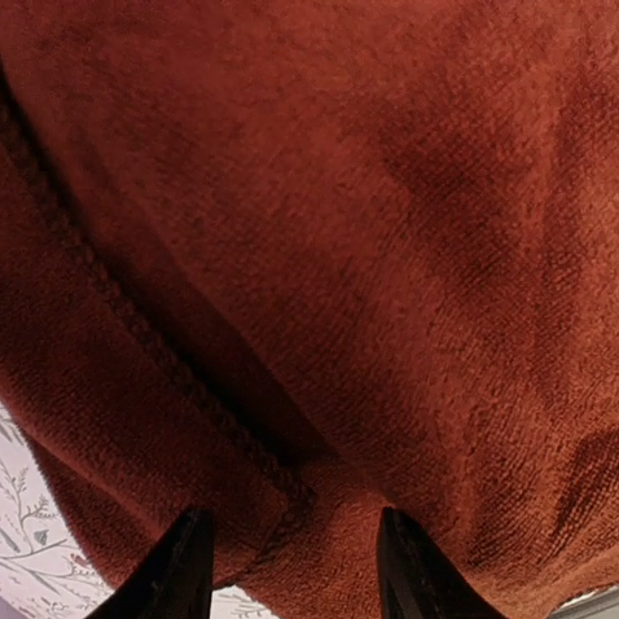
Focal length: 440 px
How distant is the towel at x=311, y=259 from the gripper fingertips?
around 6.2 cm

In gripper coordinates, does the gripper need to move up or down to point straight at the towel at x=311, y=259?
up

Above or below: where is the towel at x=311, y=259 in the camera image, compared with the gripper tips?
above

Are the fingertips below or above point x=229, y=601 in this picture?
above

